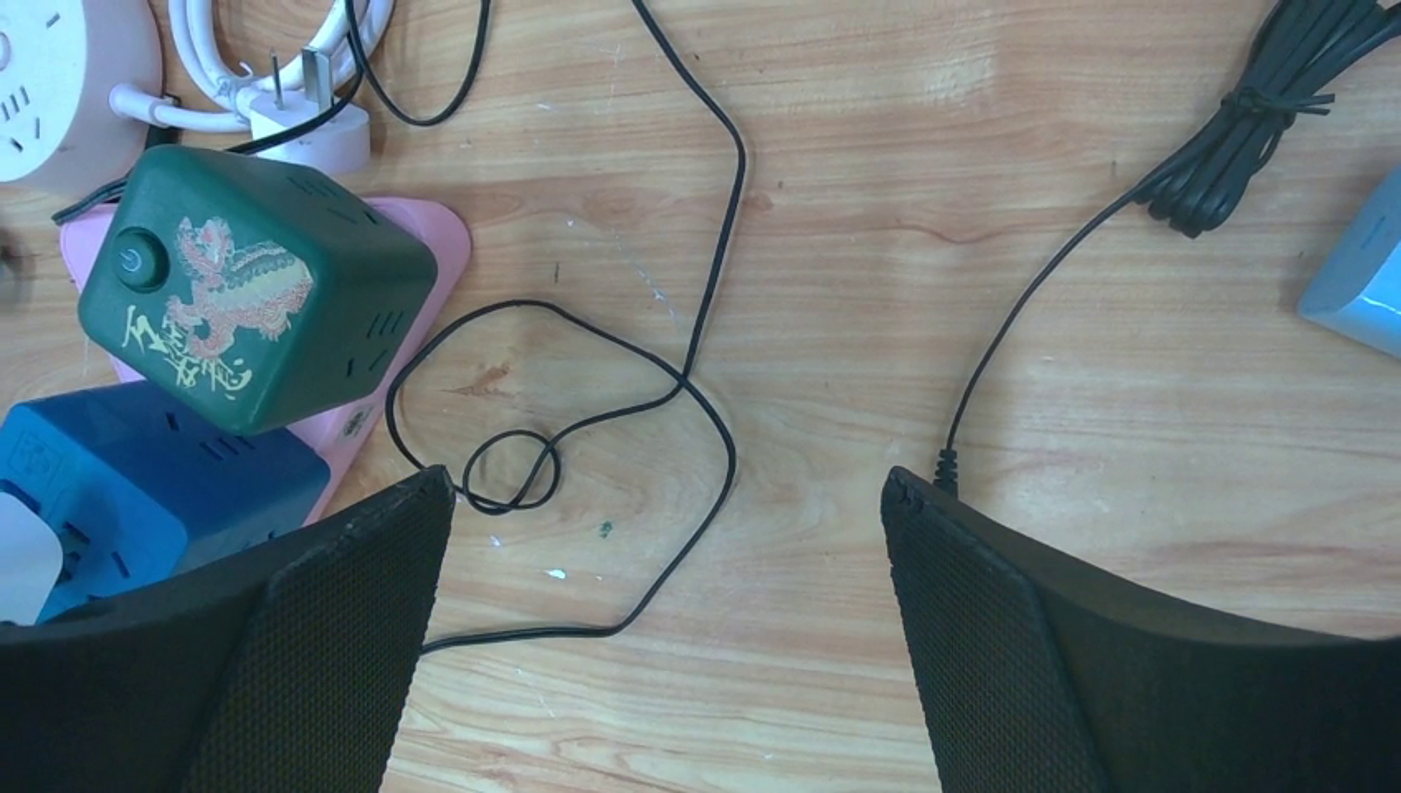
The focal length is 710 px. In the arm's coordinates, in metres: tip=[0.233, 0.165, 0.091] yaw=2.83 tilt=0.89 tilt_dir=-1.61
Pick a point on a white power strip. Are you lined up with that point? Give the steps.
White power strip: at (80, 45)
Going straight down, the gripper lands at: (754, 450)
Offset right in the image ≈ -0.247 m
Offset up in the image ≈ 0.147 m
Image right, in the arm's axes = (cos(yaw), sin(yaw)) = (cos(2.83), sin(2.83)) = (-0.952, 0.307)
Image up, in the arm's axes = (-sin(yaw), cos(yaw)) = (-0.307, -0.952)
Move = offset right · image right + offset up · image up = -0.247 · (-0.952, 0.307) + 0.147 · (-0.307, -0.952) = (0.190, -0.216) m
New position = tip + move = (0.233, 0.165) + (0.190, -0.216) = (0.423, -0.051) m
Distance to move = √(0.190² + (-0.216)²) = 0.288 m
Lined up (within 0.02 m)? 0.288 ≥ 0.02, so no
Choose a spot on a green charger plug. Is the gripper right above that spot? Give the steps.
Green charger plug: at (260, 284)
Going straight down, the gripper lands at: (754, 450)
Offset right in the image ≈ -0.098 m
Offset up in the image ≈ 0.045 m
Image right, in the arm's axes = (cos(yaw), sin(yaw)) = (cos(2.83), sin(2.83)) = (-0.952, 0.307)
Image up, in the arm's axes = (-sin(yaw), cos(yaw)) = (-0.307, -0.952)
Move = offset right · image right + offset up · image up = -0.098 · (-0.952, 0.307) + 0.045 · (-0.307, -0.952) = (0.079, -0.073) m
New position = tip + move = (0.233, 0.165) + (0.079, -0.073) = (0.312, 0.092) m
Distance to move = √(0.079² + (-0.073)²) = 0.108 m
Lined up (within 0.02 m)? 0.108 ≥ 0.02, so no
